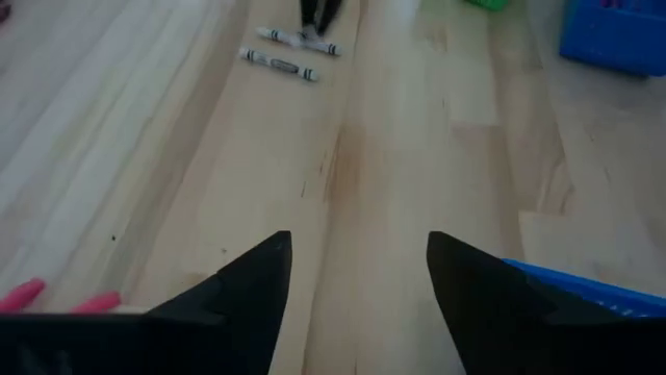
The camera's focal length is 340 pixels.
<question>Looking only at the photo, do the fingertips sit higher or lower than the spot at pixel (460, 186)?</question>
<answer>The fingertips are lower in the photo.</answer>
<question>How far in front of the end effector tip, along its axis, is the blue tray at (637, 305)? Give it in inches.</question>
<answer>About 1.5 inches, forward only.</answer>
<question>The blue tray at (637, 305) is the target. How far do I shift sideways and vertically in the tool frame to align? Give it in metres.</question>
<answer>You'd move 0.138 metres to the right and 0.054 metres down.</answer>
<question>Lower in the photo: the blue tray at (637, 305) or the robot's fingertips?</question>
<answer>In the photo, the blue tray at (637, 305) appears lower than the robot's fingertips.</answer>
